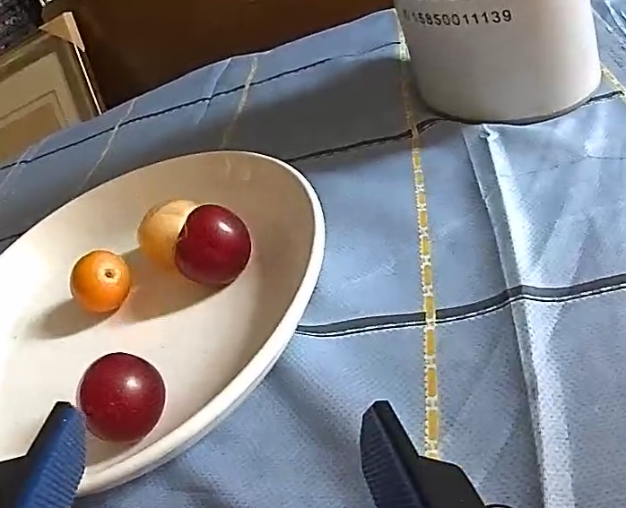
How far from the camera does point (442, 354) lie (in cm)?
22.1

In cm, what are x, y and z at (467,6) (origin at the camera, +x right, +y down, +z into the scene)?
(9.5, -14.4, 29.3)

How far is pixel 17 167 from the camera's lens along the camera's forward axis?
1.976 feet

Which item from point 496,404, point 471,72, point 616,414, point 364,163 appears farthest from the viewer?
point 364,163

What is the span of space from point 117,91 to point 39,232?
90.6 cm

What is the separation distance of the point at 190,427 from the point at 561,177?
22.6 cm

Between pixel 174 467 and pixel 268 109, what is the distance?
0.334m

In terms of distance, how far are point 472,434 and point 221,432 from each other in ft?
0.341

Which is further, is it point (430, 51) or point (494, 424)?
point (430, 51)

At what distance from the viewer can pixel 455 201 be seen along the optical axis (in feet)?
0.959

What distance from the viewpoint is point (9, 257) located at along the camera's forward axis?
1.141 feet

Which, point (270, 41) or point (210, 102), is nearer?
point (210, 102)

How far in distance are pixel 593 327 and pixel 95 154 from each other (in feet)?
1.620

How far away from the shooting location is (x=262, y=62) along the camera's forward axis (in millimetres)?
558

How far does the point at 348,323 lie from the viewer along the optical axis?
0.822 feet

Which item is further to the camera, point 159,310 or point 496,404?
point 159,310

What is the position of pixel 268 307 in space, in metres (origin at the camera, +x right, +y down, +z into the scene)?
(-0.021, 0.026, 0.261)

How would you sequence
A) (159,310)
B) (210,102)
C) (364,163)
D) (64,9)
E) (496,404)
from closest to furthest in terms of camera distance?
(496,404)
(159,310)
(364,163)
(210,102)
(64,9)

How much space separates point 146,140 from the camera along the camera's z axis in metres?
0.515

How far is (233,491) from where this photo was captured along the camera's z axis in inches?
7.79

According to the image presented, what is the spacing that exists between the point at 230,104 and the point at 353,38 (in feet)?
0.472

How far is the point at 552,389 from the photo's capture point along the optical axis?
189mm

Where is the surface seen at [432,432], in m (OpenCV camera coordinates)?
(0.046, 0.065, 0.194)
